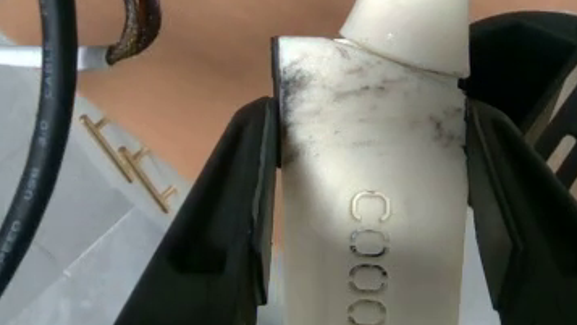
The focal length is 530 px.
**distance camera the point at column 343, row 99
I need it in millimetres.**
About 143 mm from the camera.

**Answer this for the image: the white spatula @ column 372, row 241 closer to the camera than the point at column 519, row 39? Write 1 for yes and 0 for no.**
1

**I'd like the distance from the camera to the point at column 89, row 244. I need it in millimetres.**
Roughly 1356 mm.

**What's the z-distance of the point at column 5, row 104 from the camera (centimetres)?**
101.7 cm from the camera.

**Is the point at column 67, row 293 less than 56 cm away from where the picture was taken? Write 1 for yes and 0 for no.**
0

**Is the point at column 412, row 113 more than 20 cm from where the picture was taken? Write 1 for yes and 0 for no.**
0

